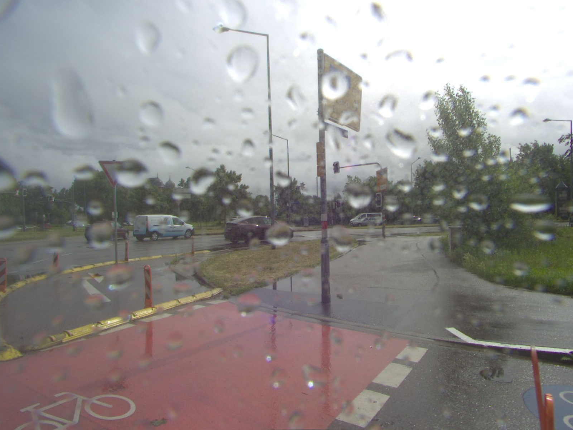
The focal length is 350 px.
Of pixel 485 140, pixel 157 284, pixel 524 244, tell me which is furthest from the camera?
pixel 524 244

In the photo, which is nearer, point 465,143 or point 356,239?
point 465,143

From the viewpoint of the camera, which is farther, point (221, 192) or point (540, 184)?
point (221, 192)

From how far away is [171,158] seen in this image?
1110cm

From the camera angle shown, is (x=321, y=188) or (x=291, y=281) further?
(x=291, y=281)

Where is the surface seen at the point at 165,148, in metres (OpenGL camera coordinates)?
(-3.65, 1.93, -10.96)

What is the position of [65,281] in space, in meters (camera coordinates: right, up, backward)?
(-5.61, -1.64, -9.29)

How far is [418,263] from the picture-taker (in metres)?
10.7

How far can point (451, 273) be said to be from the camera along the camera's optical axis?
27.9ft

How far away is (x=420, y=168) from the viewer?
57.8 meters

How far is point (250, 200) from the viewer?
61797mm

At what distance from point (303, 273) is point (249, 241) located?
37.8 ft

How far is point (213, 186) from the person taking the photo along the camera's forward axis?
5817cm

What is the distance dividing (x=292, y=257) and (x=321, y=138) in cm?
787

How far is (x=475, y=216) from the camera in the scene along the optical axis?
12.0 meters

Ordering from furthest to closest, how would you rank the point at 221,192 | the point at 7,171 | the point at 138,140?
the point at 7,171 > the point at 221,192 > the point at 138,140

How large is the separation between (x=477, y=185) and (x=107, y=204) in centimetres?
8338

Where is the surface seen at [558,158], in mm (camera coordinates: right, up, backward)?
(45391, 9106, -56350)

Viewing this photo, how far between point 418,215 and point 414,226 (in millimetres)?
24536

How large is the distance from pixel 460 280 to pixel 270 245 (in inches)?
447

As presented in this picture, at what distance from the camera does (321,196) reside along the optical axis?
6.36 meters

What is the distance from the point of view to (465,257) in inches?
354

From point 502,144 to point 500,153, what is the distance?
0.35 m
